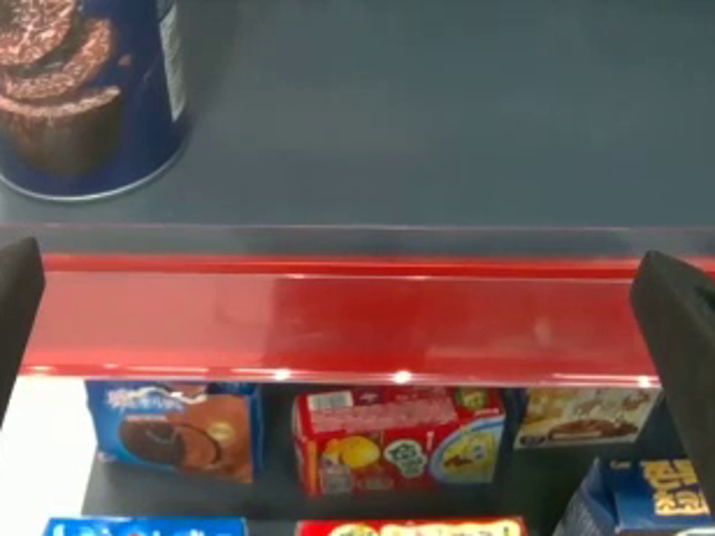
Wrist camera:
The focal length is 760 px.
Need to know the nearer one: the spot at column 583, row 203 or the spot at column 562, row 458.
spot at column 583, row 203
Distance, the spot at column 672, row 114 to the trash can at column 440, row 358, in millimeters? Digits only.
Not found.
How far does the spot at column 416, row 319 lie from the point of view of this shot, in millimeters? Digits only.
217
